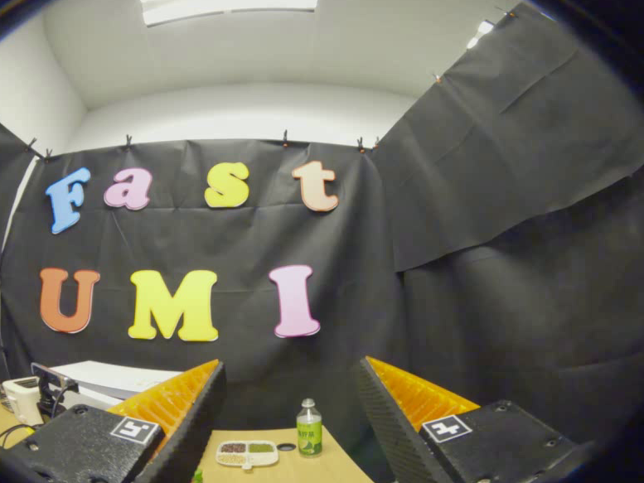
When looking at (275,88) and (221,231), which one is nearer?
(221,231)

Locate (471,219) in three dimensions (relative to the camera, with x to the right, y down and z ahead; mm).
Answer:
(455, -80, 713)

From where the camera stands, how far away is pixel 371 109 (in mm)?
1746

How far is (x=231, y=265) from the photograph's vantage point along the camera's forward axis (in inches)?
38.19

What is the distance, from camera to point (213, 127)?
1.275 meters

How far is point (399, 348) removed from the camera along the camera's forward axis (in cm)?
90.3

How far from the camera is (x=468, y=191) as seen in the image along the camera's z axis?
2.371 feet

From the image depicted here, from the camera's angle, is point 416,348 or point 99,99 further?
point 99,99

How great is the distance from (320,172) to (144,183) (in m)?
0.802

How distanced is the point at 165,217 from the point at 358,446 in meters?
1.333

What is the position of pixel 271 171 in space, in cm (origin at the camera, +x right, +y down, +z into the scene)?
(-22.4, -37.1, 117.1)

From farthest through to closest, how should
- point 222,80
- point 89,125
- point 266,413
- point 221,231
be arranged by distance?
point 222,80 → point 89,125 → point 221,231 → point 266,413

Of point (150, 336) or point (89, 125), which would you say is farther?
point (89, 125)

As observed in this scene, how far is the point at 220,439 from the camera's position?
53.7 centimetres

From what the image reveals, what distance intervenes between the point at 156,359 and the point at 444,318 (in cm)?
101.4

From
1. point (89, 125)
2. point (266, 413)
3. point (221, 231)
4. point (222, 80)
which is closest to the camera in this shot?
point (266, 413)

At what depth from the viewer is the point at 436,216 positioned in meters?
0.856

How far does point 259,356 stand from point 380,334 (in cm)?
45.4

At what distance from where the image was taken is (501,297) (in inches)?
22.54

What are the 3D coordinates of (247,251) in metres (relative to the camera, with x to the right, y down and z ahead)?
(-0.289, 0.043, 1.006)

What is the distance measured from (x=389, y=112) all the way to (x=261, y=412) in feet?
7.263

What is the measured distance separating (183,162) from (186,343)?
0.896 meters

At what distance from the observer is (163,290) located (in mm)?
843
